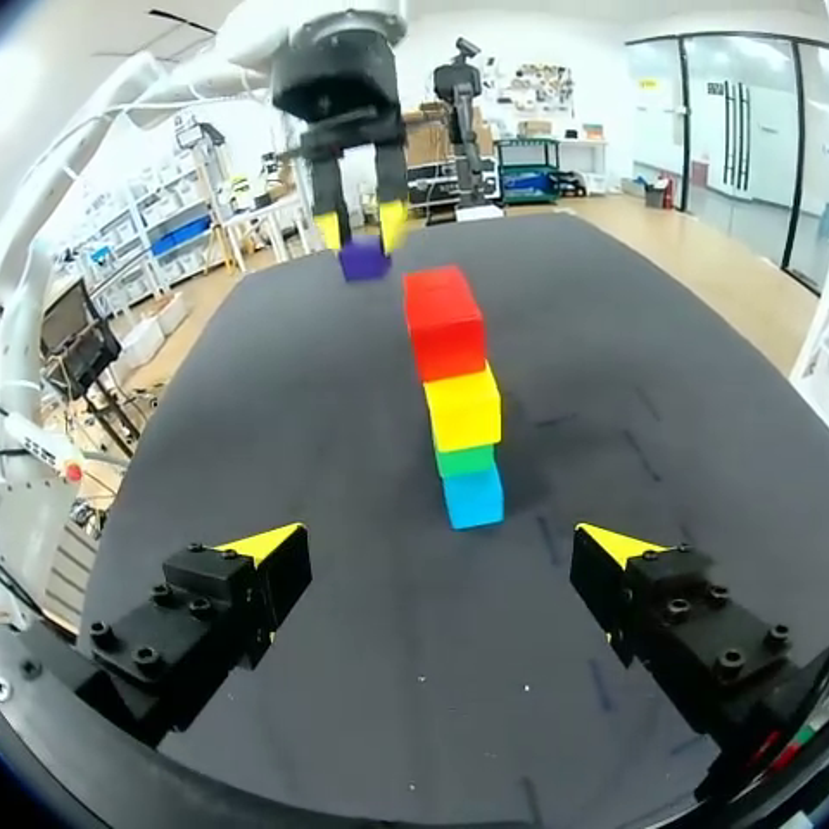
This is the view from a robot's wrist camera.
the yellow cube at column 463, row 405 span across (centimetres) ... 3
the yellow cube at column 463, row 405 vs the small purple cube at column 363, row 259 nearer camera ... yellow cube
